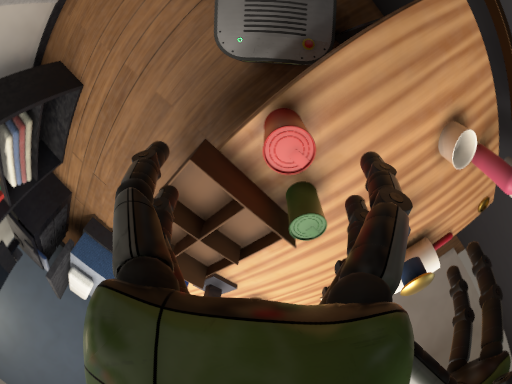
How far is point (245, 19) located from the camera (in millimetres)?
530

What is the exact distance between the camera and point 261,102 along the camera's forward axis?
3.134 feet

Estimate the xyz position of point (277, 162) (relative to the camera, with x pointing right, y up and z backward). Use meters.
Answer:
(0.026, 0.035, -0.233)

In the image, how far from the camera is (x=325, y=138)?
0.31 meters

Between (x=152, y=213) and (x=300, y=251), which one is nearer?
(x=152, y=213)

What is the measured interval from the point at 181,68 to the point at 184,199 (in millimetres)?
841

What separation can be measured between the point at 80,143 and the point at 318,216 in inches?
68.63

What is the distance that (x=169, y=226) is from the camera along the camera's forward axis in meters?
0.11

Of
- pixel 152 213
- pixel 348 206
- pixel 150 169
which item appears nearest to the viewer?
pixel 152 213

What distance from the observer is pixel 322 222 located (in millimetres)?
300

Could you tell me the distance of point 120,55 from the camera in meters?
0.77

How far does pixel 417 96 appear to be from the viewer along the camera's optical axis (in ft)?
0.78

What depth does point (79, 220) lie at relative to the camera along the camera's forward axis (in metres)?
1.66

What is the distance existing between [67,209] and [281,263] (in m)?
2.30

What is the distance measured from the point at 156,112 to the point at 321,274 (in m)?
1.15

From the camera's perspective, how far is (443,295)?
4.690 feet

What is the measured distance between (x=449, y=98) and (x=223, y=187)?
46.4 cm

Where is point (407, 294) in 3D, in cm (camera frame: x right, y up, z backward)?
(30.0, -20.3, -27.4)

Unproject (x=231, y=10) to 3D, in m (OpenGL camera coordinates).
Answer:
(-0.090, 0.667, -0.508)

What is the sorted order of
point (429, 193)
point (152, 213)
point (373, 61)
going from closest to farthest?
point (152, 213) → point (373, 61) → point (429, 193)

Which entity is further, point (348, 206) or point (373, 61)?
point (373, 61)

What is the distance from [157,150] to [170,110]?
1065 mm
